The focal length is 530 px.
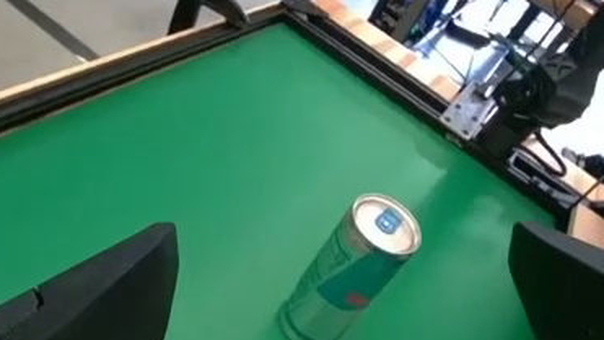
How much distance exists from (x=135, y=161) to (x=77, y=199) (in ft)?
0.232

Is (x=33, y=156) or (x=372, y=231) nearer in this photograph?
(x=372, y=231)

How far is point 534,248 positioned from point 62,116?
48.0 centimetres

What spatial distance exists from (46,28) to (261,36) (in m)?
1.270

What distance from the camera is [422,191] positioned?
647 millimetres

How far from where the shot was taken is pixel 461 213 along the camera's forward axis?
0.645 m

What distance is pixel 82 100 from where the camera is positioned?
51.2 cm

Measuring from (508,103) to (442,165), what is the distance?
4.77 inches

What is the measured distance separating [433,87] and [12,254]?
638mm

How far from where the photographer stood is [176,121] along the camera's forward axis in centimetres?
55.2

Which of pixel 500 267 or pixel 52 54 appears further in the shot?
pixel 52 54

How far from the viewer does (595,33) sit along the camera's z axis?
620 millimetres

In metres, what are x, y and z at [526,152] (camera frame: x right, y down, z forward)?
(0.319, -0.026, 0.752)

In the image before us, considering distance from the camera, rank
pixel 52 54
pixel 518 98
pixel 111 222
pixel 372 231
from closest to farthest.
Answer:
1. pixel 372 231
2. pixel 111 222
3. pixel 518 98
4. pixel 52 54

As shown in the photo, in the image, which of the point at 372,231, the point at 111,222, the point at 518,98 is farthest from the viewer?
the point at 518,98

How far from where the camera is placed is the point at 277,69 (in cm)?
70.5

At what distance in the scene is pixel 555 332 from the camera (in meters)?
0.092

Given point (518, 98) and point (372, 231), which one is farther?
point (518, 98)

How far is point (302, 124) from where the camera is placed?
0.641m

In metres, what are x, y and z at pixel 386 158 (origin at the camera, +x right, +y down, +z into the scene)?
(0.105, -0.015, 0.664)

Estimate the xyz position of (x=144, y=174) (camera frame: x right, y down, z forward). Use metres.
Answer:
(-0.146, 0.004, 0.484)

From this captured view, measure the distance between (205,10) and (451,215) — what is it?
41.8 cm

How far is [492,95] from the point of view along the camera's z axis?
0.727m
